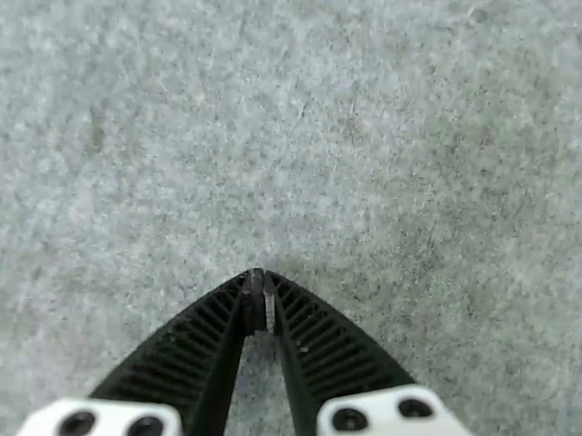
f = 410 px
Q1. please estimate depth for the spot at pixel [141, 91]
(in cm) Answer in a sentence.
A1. Looking through the camera, the spot at pixel [141, 91] is about 13.6 centimetres away.

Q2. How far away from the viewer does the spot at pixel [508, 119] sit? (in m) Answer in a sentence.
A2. From where the picture was taken, the spot at pixel [508, 119] is about 0.144 metres away.

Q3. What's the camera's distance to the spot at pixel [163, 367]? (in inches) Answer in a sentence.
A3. In camera coordinates, the spot at pixel [163, 367] has a depth of 3.5 inches.

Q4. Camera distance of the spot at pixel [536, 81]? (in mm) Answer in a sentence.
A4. From where the picture was taken, the spot at pixel [536, 81] is about 146 millimetres away.

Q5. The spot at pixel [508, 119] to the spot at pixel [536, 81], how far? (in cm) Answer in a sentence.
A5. The distance of the spot at pixel [508, 119] from the spot at pixel [536, 81] is about 1.8 centimetres.

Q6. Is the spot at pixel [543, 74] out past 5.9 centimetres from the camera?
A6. yes

